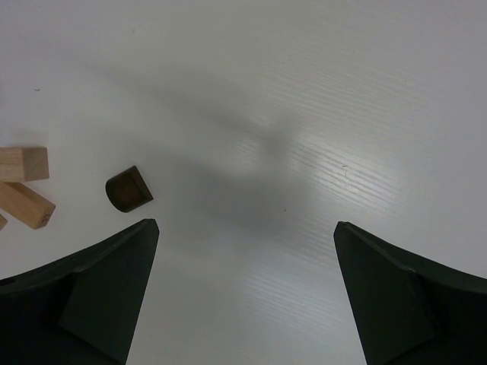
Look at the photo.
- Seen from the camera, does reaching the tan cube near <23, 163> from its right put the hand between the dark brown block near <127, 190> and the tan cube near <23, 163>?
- yes
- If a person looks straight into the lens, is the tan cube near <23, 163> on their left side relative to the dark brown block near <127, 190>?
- no
